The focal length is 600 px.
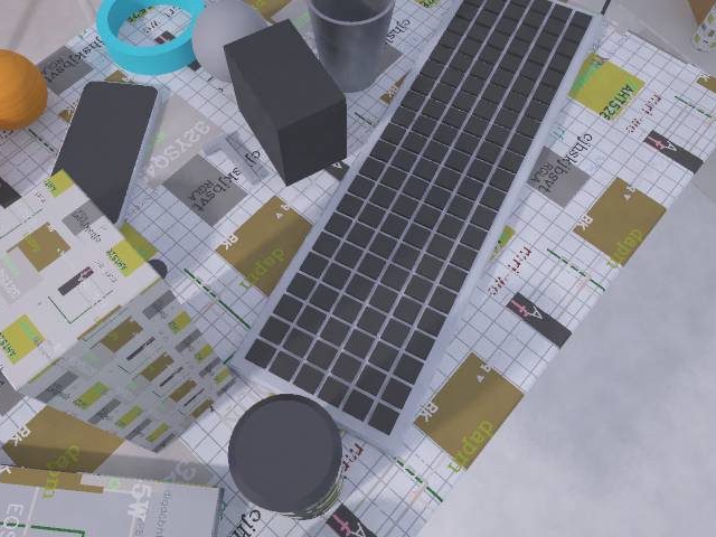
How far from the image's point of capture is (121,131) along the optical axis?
0.498 m

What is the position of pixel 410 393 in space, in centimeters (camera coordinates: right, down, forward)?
(3.5, 8.4, 40.6)

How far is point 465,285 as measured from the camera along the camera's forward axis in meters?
0.440

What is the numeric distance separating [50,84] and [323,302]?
1.073 ft

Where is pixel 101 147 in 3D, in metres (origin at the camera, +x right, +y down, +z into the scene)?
(-0.212, -0.100, 0.492)

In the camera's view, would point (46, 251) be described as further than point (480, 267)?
No

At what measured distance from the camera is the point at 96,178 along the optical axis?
479mm

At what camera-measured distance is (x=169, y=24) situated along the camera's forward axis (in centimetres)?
55.9

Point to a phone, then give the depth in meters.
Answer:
(109,142), 0.494 meters

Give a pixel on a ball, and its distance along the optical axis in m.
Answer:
(220, 31), 0.474 m

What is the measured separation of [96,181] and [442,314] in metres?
0.293

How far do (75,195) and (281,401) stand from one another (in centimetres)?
13.2

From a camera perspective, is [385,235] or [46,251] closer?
[46,251]

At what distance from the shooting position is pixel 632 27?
5.629ft

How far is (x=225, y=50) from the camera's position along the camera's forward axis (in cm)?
45.0

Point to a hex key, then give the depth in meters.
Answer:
(232, 157), 0.490 meters

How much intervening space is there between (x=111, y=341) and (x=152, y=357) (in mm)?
42

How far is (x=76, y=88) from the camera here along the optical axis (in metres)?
0.526

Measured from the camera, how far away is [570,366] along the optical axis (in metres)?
1.310
